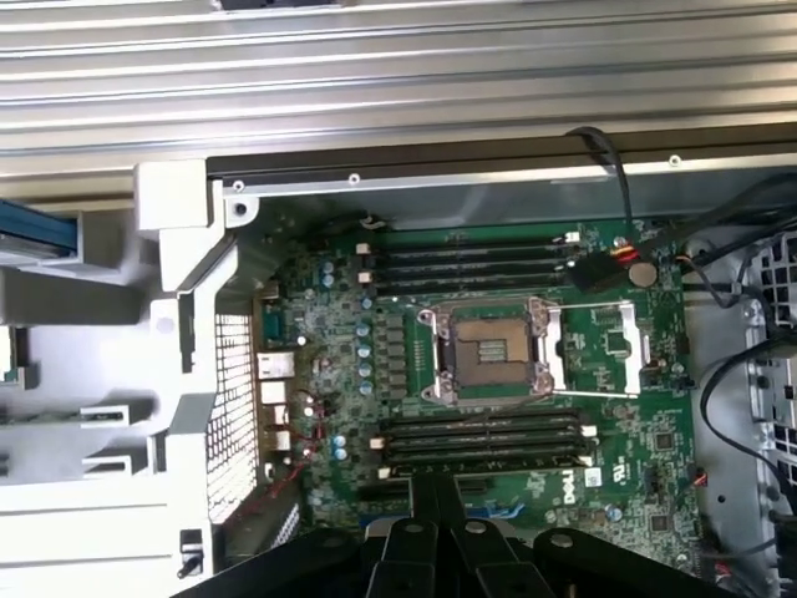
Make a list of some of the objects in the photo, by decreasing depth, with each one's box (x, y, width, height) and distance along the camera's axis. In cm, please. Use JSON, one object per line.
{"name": "black cable", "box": [679, 255, 61, 54], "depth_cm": 36.7}
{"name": "black cable", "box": [692, 217, 105, 50], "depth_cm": 36.6}
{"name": "black cable", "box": [736, 232, 49, 52], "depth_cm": 36.4}
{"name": "black cable", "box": [682, 282, 104, 52], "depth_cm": 36.2}
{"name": "green computer motherboard", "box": [262, 221, 437, 351], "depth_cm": 35.5}
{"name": "black cable", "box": [700, 334, 97, 179], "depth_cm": 35.5}
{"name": "blue plastic part", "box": [263, 313, 20, 27], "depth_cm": 35.0}
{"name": "black cable", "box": [721, 206, 76, 21], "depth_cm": 34.8}
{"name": "blue plastic part", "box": [0, 199, 78, 55], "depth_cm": 29.0}
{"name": "black cable", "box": [636, 172, 161, 85], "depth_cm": 22.3}
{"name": "black cable", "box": [565, 126, 71, 118], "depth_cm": 20.5}

